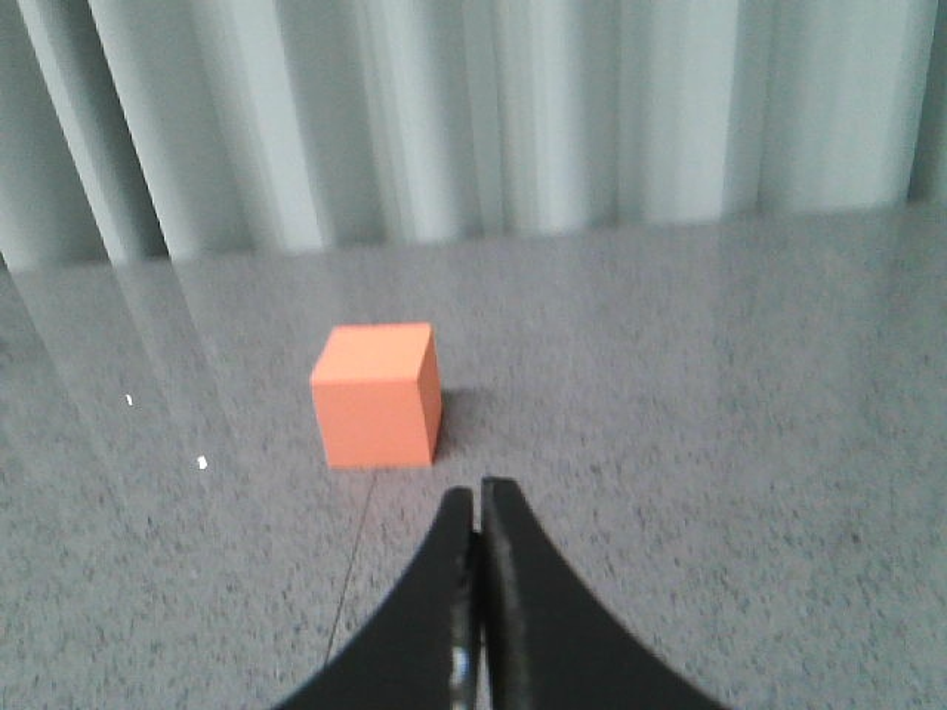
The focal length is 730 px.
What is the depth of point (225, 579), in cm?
35.9
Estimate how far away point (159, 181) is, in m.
0.719
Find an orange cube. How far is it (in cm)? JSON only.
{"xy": [376, 380], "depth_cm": 39.3}
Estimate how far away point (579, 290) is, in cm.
59.5
